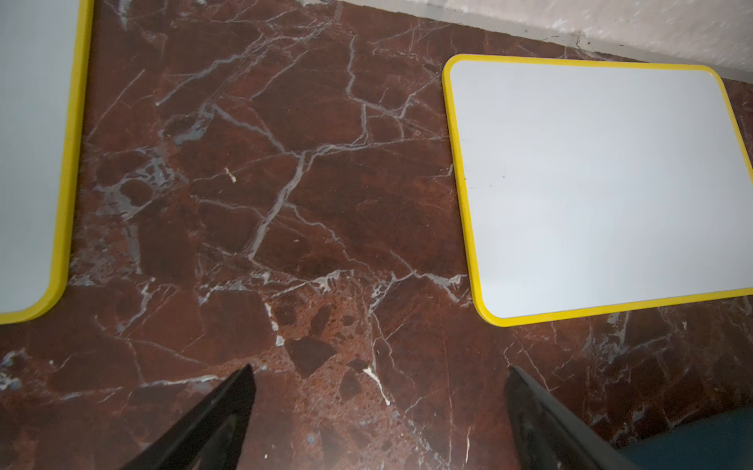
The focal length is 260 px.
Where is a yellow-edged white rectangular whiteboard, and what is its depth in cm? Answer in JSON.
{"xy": [605, 173], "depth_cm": 23.1}
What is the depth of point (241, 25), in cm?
21.0
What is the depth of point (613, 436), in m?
0.19
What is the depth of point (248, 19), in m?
0.21
